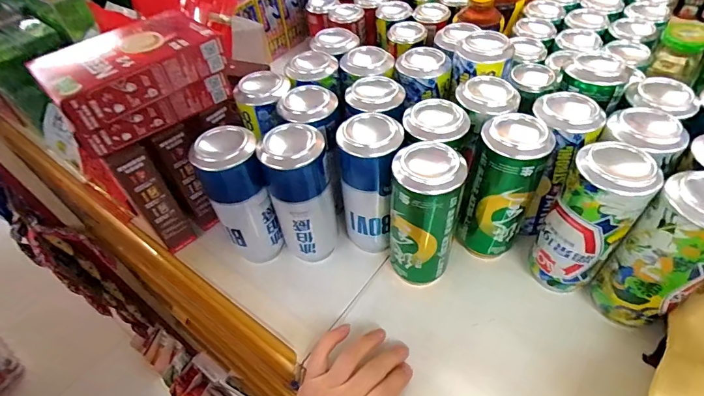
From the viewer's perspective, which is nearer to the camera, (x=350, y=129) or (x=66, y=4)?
(x=350, y=129)

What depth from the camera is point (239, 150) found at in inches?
14.61

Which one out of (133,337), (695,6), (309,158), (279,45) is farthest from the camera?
(133,337)

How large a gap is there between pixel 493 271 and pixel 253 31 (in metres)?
0.534

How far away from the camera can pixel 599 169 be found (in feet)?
1.055

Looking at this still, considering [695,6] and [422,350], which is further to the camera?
[695,6]

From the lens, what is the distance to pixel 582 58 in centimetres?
40.0

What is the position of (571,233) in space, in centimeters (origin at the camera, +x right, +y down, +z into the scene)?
(20.2, 3.3, 36.1)

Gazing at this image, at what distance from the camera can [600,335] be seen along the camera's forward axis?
386 millimetres

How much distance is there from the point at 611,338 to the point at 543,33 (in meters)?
0.379

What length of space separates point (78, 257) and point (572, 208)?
1.109 metres

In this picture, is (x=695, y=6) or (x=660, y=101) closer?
(x=660, y=101)

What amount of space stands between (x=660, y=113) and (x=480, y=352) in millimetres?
277

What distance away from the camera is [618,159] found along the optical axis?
0.323 meters

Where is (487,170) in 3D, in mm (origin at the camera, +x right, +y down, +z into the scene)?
(133, -26, 382)

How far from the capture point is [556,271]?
0.397 meters

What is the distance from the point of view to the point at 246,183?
39.5 centimetres

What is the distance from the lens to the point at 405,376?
361mm

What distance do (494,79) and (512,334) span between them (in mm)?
262

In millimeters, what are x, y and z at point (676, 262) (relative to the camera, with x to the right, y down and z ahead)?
(255, 51, 308)

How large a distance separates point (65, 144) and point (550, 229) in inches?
27.69

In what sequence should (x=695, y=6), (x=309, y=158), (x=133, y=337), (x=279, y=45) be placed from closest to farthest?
(x=309, y=158) < (x=279, y=45) < (x=695, y=6) < (x=133, y=337)

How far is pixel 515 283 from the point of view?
0.429m
